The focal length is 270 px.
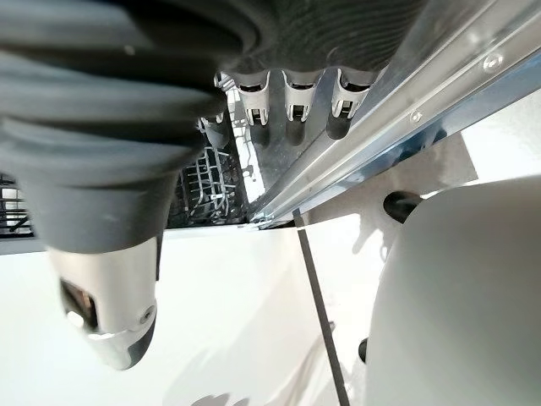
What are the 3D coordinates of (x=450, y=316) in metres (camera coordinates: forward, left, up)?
(0.143, -0.102, -0.054)

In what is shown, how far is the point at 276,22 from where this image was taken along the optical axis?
0.214 ft

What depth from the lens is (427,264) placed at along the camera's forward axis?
0.550 ft

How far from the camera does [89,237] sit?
0.063 meters

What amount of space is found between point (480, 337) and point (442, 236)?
0.211ft

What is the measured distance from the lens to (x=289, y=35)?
0.231 ft

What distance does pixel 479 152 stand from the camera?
559 millimetres

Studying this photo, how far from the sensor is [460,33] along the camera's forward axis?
0.437 feet

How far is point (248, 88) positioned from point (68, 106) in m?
0.091

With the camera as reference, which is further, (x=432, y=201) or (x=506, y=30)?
(x=432, y=201)

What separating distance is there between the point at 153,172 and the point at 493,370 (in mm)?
166

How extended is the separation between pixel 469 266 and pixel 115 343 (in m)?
0.176

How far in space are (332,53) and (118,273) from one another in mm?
87

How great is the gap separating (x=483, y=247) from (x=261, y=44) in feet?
0.527

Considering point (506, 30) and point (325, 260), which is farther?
point (325, 260)

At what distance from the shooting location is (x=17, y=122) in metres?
0.051

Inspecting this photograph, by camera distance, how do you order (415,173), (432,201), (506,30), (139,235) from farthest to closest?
(415,173) → (432,201) → (506,30) → (139,235)

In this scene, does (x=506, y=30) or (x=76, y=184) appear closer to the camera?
(x=76, y=184)

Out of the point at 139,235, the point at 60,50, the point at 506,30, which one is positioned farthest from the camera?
the point at 506,30

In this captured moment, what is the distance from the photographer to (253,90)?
0.424 feet

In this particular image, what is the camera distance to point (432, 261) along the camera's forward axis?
0.166m

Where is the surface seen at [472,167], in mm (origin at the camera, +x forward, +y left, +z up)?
(566, -452, 100)

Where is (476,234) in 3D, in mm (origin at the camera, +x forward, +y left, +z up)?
(157, -127, -11)
